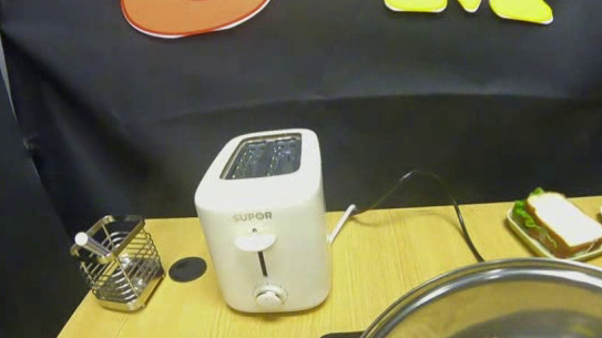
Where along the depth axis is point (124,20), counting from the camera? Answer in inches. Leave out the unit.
19.2
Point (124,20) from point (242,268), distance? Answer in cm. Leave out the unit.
48.8
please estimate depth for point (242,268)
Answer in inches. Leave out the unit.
12.3
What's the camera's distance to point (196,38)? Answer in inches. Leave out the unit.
20.2
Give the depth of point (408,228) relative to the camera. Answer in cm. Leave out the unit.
48.5
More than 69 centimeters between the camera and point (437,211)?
No
